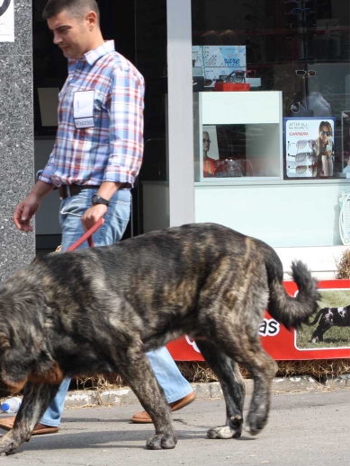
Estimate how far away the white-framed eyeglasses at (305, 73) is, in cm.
1833.9
